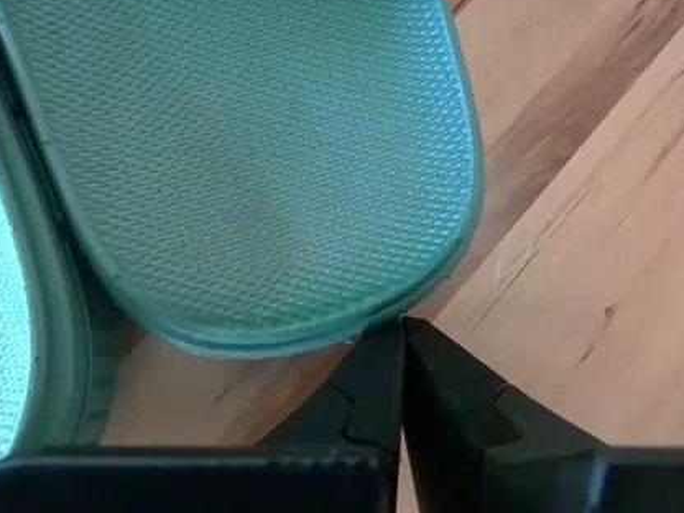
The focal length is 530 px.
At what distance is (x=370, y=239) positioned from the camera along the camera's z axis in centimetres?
10.3

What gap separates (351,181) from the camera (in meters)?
0.10

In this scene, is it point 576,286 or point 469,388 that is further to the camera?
point 576,286

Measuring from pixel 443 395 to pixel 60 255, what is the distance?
0.07m

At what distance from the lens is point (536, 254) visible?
119 millimetres

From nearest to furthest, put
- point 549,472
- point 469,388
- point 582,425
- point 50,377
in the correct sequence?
point 549,472 → point 469,388 → point 50,377 → point 582,425

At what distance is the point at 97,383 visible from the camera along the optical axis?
0.345ft

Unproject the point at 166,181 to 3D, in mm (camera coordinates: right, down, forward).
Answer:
(-32, -14, 99)

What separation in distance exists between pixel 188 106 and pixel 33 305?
4.5 centimetres

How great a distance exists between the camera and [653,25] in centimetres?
13.0

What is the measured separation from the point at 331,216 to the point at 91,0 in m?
0.06

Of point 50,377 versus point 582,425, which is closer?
point 50,377

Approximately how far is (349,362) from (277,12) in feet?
0.23

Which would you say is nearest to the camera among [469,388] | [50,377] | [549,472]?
[549,472]

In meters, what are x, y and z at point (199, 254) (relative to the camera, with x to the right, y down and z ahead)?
(-0.026, 0.000, 0.099)

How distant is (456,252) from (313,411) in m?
0.05

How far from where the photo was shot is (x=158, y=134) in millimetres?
100

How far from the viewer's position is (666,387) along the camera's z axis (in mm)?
118

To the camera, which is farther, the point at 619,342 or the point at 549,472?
the point at 619,342

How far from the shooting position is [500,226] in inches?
4.70

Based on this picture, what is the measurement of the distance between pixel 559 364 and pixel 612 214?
3.7cm

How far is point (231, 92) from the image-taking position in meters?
0.10

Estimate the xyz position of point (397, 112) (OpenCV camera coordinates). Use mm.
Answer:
(11, -29, 107)
